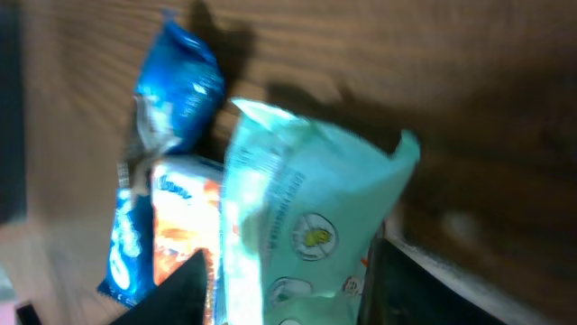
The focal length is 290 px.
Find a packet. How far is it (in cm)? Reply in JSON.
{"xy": [315, 184], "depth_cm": 9.2}
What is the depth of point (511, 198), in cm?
8.2
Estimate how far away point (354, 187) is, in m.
0.093
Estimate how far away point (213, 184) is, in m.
0.123
